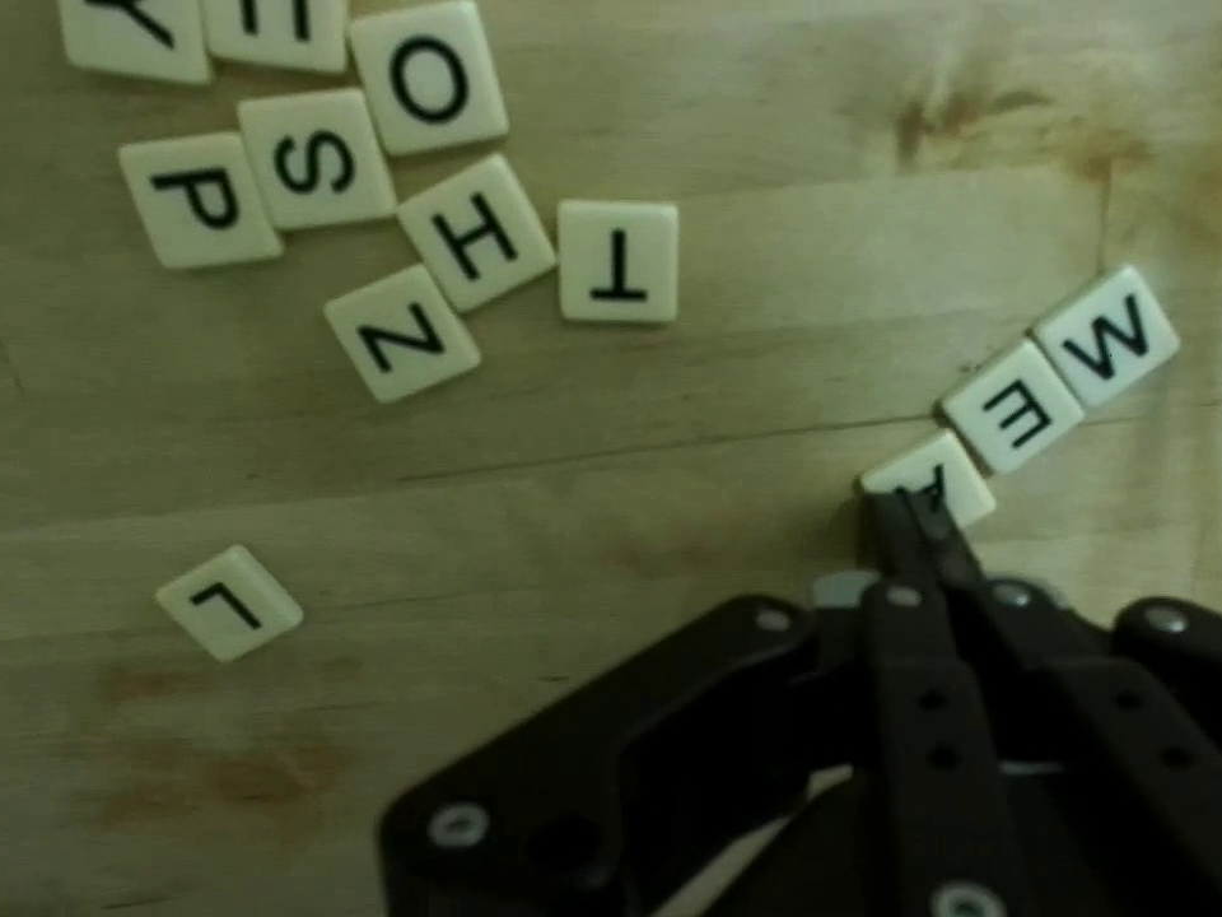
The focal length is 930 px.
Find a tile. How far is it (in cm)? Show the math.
Pixel: (424, 61)
Edges: (367, 93), (493, 61)
Size in the image = √((493 - 367)² + (93 - 61)²) = 130 px
True size ≈ 1.9 cm
Distance from the camera = focal length · true size / size in the image = 930 · 1.9 / 130 = 13.6 cm
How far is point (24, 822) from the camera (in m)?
0.196
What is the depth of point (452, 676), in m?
0.186
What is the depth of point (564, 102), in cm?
14.1
